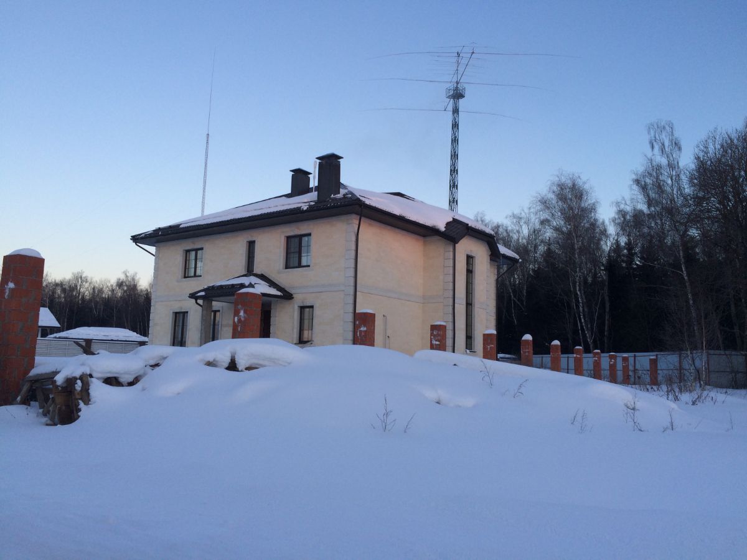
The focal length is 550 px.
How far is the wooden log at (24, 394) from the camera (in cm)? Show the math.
Edges: (26, 381), (22, 404)
Actual span ~ 31.0 cm
Span in the image = sqrt((26 - 22)**2 + (404 - 381)**2) = 23 px
Distance from the camera = focal length * actual span / span in the image = 550 * 31.0 / 23 = 741.3 cm
